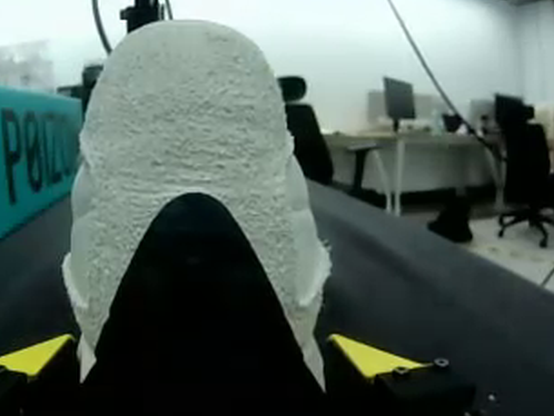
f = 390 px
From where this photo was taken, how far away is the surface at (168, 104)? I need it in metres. Roughly 0.097 m.
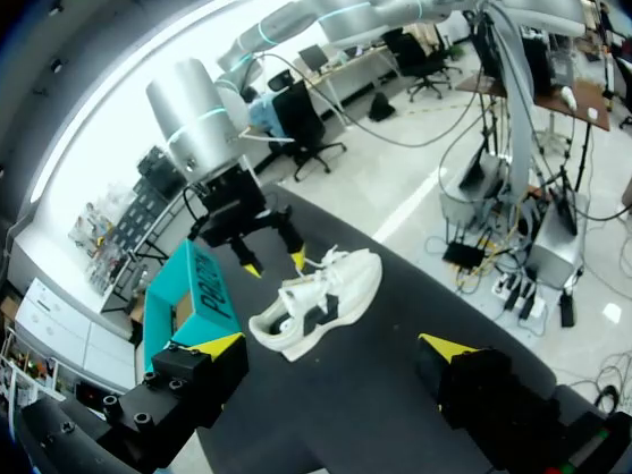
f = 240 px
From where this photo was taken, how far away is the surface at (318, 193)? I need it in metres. Roughly 2.243 m.
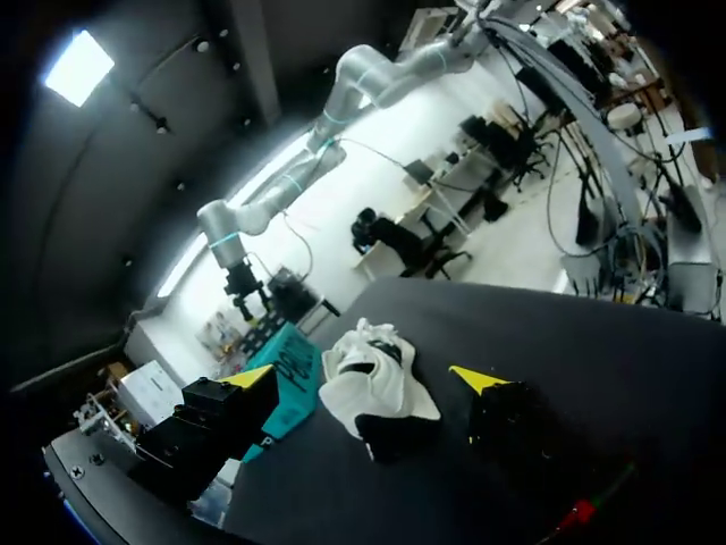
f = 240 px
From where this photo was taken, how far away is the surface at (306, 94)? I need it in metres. Roughly 2.745 m.
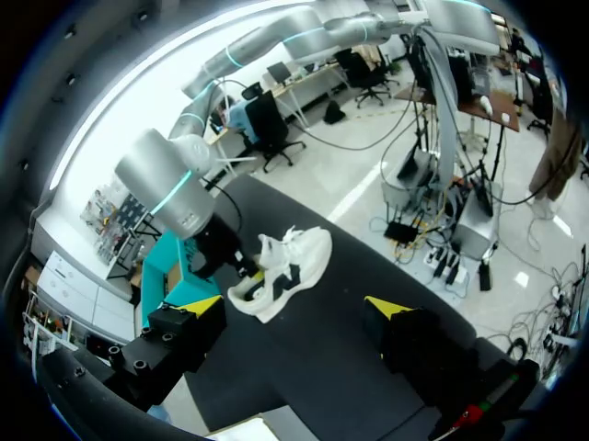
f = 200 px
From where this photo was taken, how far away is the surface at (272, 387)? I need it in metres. Roughly 0.328 m.
